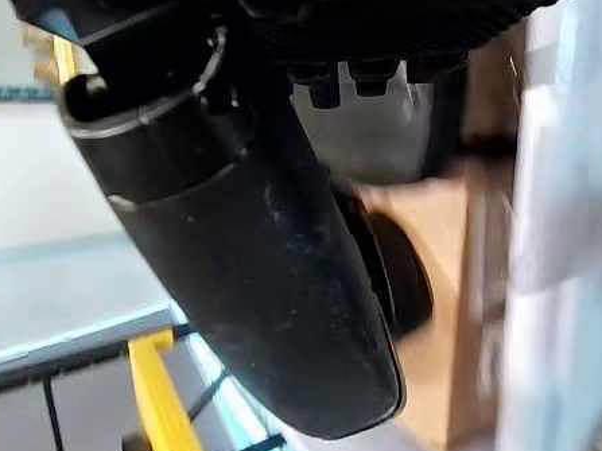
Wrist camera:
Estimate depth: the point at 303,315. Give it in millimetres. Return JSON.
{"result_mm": 77}
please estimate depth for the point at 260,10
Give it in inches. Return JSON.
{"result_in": 2.2}
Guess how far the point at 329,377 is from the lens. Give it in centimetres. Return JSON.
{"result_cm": 9.1}
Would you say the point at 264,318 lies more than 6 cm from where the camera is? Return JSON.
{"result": true}
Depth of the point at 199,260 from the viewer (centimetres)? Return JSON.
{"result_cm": 6.5}
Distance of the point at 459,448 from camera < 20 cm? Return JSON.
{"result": false}
